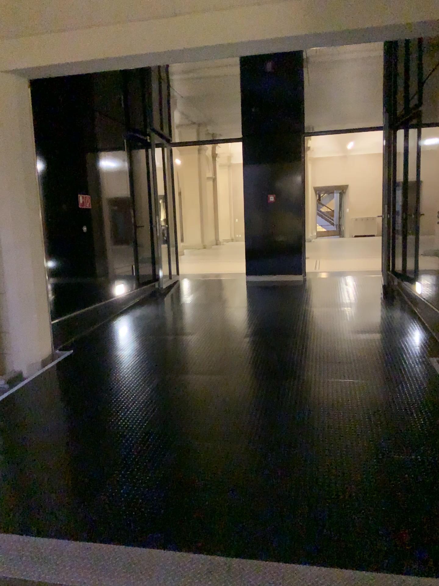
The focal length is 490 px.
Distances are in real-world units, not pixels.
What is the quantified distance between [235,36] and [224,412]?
3089 mm

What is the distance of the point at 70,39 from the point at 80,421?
10.7 feet

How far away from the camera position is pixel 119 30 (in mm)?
4293

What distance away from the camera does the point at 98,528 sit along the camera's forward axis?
7.77 feet

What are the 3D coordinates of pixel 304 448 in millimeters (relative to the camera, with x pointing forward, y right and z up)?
(2992, 526, -996)

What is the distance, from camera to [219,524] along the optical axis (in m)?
2.34

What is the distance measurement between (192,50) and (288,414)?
124 inches

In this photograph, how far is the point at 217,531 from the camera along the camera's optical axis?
2295 mm

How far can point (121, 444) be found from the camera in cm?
316

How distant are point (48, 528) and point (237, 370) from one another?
2214mm

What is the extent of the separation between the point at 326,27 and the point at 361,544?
3.72 meters

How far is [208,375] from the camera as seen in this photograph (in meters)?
4.24

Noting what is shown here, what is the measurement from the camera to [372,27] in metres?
3.90

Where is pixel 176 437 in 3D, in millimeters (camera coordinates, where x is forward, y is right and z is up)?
(3223, -281, -997)

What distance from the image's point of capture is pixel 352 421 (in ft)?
10.8

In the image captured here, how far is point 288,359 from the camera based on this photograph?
14.8 feet

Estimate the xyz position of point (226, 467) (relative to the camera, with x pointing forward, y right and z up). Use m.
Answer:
(2.85, 0.05, -1.06)
